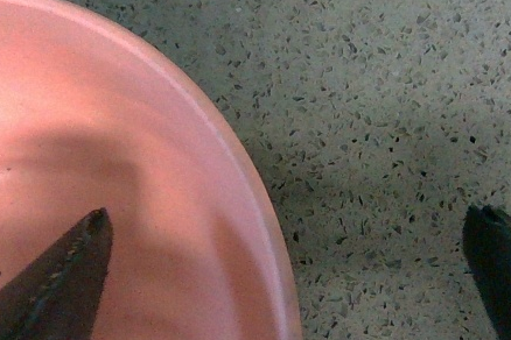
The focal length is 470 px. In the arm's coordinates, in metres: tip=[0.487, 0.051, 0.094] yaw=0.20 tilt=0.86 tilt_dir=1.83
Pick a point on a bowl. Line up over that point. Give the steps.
Bowl: pixel (20, 114)
Going straight down, the gripper lands at: (271, 218)
Error right in the picture ~ -0.068 m
Error up in the picture ~ 0.029 m
Picture right, in the arm's axes = (cos(yaw), sin(yaw)) = (cos(0.20), sin(0.20)) = (0.980, 0.199)
Picture up, in the arm's axes = (-sin(yaw), cos(yaw)) = (-0.199, 0.980)
Move = error right * picture right + error up * picture up = -0.068 * (0.980, 0.199) + 0.029 * (-0.199, 0.980) = (-0.072, 0.015) m
Target = tip + move = (0.487, 0.051) + (-0.072, 0.015) = (0.415, 0.066) m
Distance to move = sqrt((-0.072)**2 + 0.015**2) = 0.074 m
Lined up before moving (within 0.02 m)? 0.074 >= 0.02, so no
